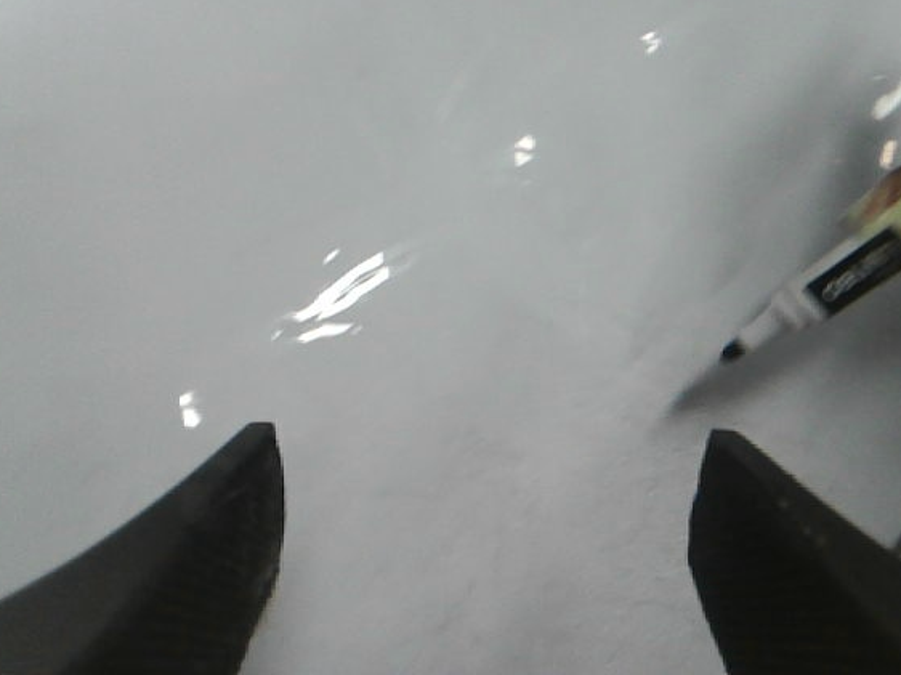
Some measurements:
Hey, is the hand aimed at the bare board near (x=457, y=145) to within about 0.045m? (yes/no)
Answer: yes
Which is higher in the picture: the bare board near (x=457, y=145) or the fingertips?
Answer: The bare board near (x=457, y=145) is higher in the picture.
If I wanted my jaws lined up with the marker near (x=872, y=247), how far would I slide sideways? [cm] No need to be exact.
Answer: It comes to 10cm to the right.
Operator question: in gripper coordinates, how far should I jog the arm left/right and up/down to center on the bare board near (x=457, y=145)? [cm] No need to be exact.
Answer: Shift 1cm to the left and 2cm up.
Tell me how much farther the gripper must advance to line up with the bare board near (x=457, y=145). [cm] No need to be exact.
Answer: About 13cm along the axis.
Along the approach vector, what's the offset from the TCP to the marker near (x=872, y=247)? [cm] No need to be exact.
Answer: 10cm from the fingertips.
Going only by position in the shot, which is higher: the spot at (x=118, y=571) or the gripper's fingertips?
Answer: The gripper's fingertips are higher in the shot.
